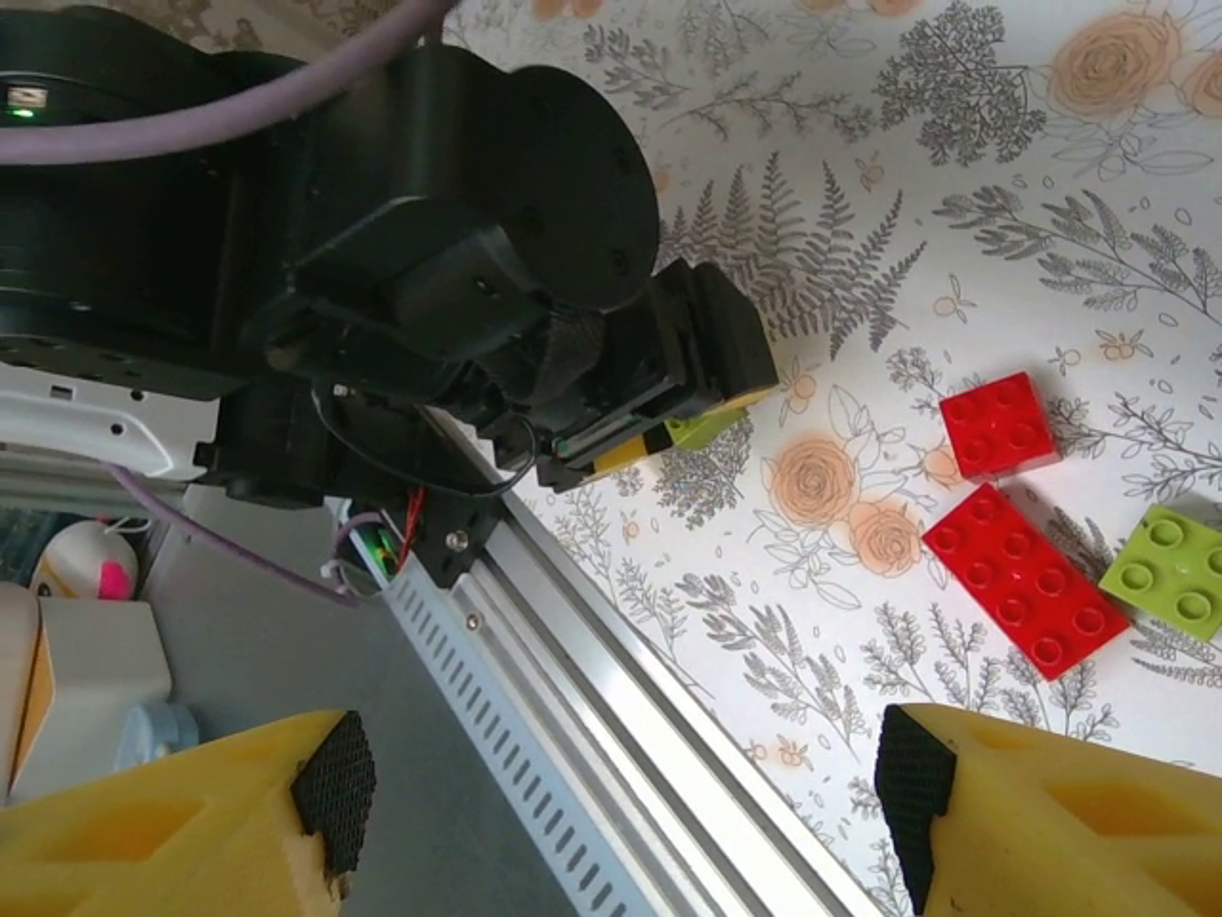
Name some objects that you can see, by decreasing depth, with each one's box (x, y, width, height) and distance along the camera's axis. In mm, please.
- white box: [10, 598, 162, 204], 672 mm
- red toy brick: [939, 373, 121, 108], 265 mm
- red toy brick: [924, 483, 204, 197], 251 mm
- green toy brick: [1100, 506, 122, 134], 228 mm

